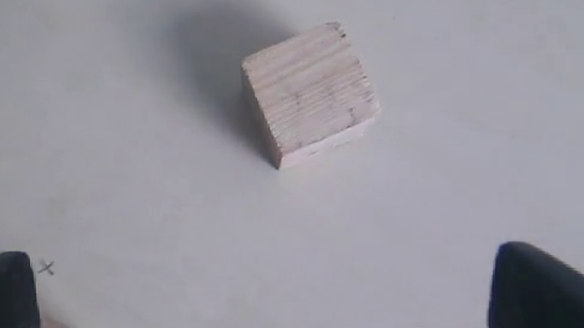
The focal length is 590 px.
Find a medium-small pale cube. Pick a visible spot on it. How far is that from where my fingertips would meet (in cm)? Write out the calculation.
Where the fingertips would meet: pixel (264, 291), depth ≈ 12.0 cm
Medium-small pale cube: pixel (310, 95), depth ≈ 26.6 cm
Ahead = object depth - fingertip depth = 26.6 - 12.0 = 14.6 cm
Right of the fingertips ≈ 2.3 cm
Down from the fingertips ≈ -4.7 cm
Total distance = √(ahead² + right² + down²) = √(14.6² + 2.3² + (-4.7)²) = 15.5 cm
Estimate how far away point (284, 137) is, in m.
0.26
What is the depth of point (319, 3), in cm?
33.0
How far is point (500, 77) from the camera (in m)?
0.32
